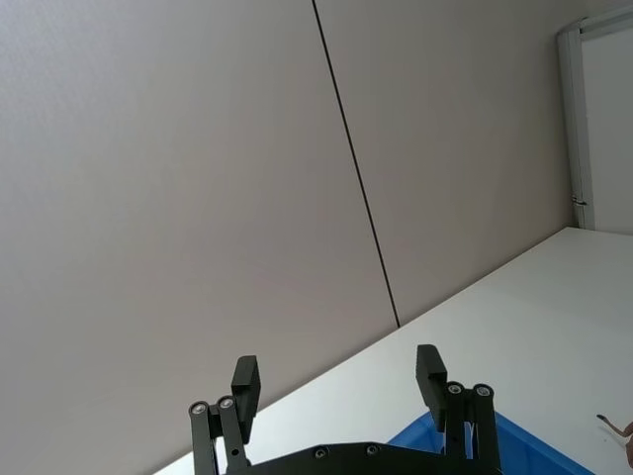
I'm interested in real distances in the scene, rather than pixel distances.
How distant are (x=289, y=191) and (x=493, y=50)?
1.286 feet

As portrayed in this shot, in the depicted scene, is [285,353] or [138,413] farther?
[285,353]

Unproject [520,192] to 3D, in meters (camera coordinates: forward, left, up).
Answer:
(0.674, -0.352, 0.068)

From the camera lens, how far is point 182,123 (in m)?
0.431

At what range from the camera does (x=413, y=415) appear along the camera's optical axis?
433 millimetres

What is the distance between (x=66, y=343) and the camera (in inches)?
16.02

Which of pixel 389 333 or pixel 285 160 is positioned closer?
pixel 285 160

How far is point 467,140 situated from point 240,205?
368mm

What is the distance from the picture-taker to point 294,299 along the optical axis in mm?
522

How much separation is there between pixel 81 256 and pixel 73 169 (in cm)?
9.1

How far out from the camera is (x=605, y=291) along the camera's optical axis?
53.9 cm

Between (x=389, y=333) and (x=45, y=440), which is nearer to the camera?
(x=45, y=440)

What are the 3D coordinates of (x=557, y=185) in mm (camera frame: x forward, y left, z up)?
(710, -439, 85)

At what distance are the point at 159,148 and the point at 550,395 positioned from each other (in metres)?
0.494

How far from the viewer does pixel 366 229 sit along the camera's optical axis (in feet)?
1.821

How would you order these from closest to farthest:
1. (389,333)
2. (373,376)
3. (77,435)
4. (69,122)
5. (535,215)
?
(69,122)
(77,435)
(373,376)
(389,333)
(535,215)

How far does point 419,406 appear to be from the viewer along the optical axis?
440 mm

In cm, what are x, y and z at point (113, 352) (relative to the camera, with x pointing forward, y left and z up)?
(42.8, 22.7, -13.4)

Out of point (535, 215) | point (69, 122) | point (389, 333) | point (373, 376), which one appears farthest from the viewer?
point (535, 215)

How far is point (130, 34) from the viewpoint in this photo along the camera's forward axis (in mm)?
396

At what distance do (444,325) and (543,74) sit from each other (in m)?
0.450

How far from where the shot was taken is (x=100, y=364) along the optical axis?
42.4 cm

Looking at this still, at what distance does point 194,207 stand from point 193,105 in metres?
0.114
